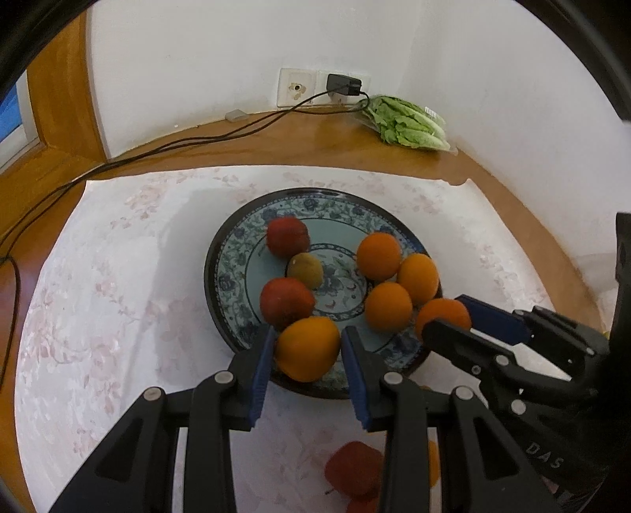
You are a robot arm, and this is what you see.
The camera's distance to point x=327, y=292 comes out to 0.170 meters.
Between point x=445, y=116 and point x=478, y=96, the distance is 0.127 meters.
In this image, the depth of point x=286, y=150 is roughly 0.308 meters.
In this photo, of point x=274, y=313 and point x=478, y=96, the more distant one is point x=478, y=96.
